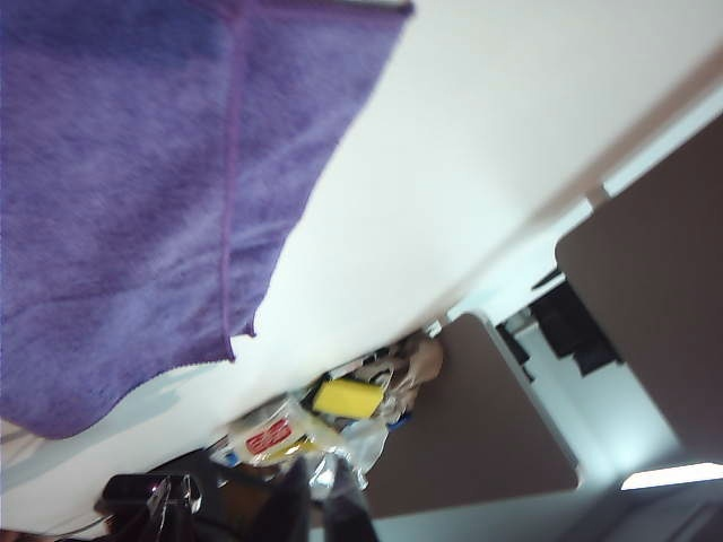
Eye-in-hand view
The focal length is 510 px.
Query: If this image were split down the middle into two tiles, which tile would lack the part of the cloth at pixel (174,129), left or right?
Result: Right
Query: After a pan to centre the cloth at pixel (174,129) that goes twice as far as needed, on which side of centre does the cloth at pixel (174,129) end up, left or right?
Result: Right
